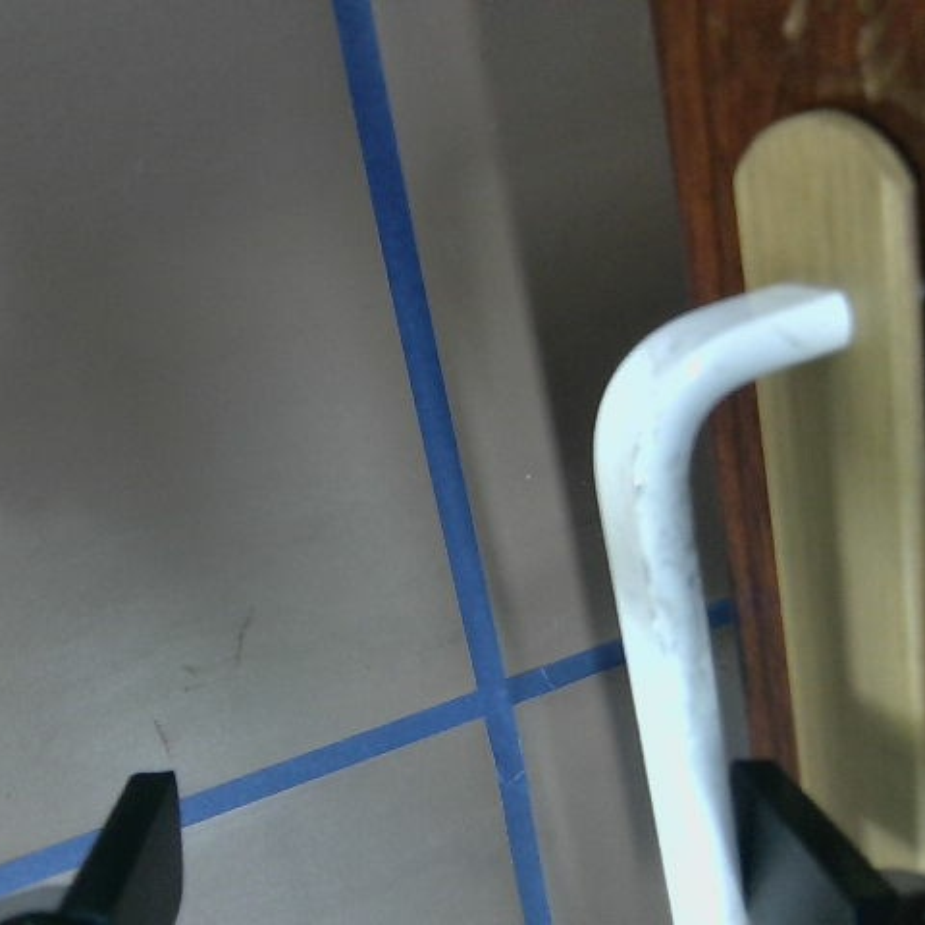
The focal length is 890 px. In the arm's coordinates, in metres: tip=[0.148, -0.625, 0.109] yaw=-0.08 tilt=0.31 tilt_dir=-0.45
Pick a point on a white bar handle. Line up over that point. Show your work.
White bar handle: pixel (710, 351)
Spot straight below the gripper: (315, 586)
Gap right in the picture ≈ 0.027 m
Gap up in the picture ≈ 0.079 m
Picture right, in the arm's axes = (cos(yaw), sin(yaw)) = (cos(-0.08), sin(-0.08)) = (0.997, -0.080)
Picture up, in the arm's axes = (-sin(yaw), cos(yaw)) = (0.080, 0.997)
Move = gap right × picture right + gap up × picture up = 0.027 × (0.997, -0.080) + 0.079 × (0.080, 0.997) = (0.033, 0.077) m
New position = tip + move = (0.148, -0.625) + (0.033, 0.077) = (0.181, -0.548) m
Distance to move = √(0.033² + 0.077²) = 0.084 m
Lined up before moving (within 0.02 m)? 0.084 ≥ 0.02, so no
